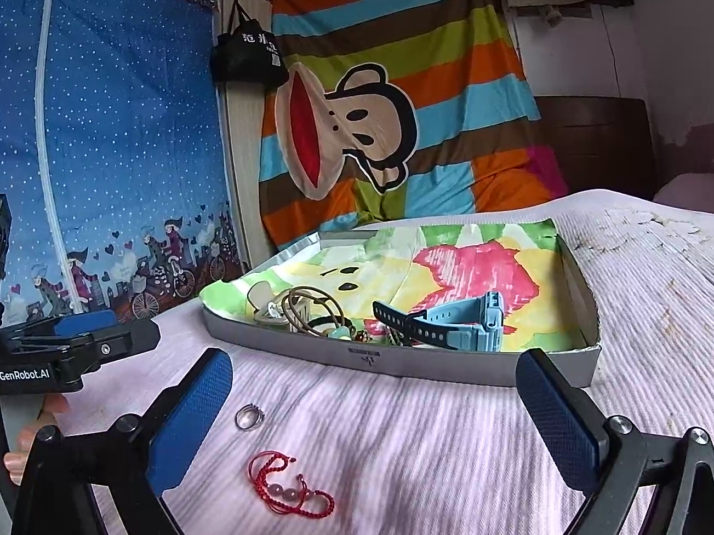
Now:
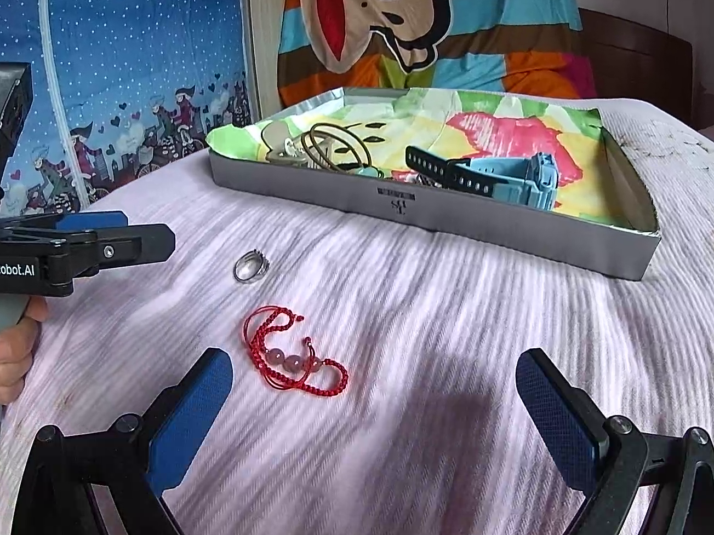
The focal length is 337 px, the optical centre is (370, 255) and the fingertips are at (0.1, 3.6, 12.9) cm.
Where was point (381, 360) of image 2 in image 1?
[359, 489]
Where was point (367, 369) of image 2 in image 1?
[348, 496]
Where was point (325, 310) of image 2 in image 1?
[313, 453]
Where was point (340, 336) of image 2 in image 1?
[326, 473]
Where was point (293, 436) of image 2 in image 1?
out of view
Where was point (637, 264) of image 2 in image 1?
[583, 373]
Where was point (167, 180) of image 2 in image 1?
[166, 332]
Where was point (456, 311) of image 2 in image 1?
[418, 446]
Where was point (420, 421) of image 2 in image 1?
[392, 530]
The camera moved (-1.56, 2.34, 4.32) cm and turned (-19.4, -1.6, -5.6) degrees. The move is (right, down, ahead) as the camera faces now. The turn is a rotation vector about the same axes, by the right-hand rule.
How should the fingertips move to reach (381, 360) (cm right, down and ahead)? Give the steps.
Match in image 1: (359, 489)
Lens distortion: too large to triangulate
Estimated depth ≈ 14.0 cm
Right of the camera = (x - centre x) × depth / focal length = (381 - 370) × 14.0 / 337 = 0.5 cm
Down from the camera = (y - centre y) × depth / focal length = (360 - 255) × 14.0 / 337 = 4.4 cm
From the fingertips = (right, down, depth) - fingertips = (0.5, 4.4, 14.0) - (0.1, 3.6, 12.9) = (0.4, 0.8, 1.1) cm
Would the fingertips close on that exact spot? maybe
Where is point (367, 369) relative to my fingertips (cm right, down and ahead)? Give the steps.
Match in image 1: (348, 496)
Lens distortion: too large to triangulate
Estimated depth ≈ 13.8 cm
Right of the camera ≈ -0.1 cm
Down from the camera ≈ 4.9 cm
From the fingertips = (right, down, depth) - fingertips = (-0.1, 4.9, 13.8) - (0.1, 3.6, 12.9) = (-0.2, 1.3, 0.9) cm
Would the fingertips close on that exact spot? maybe
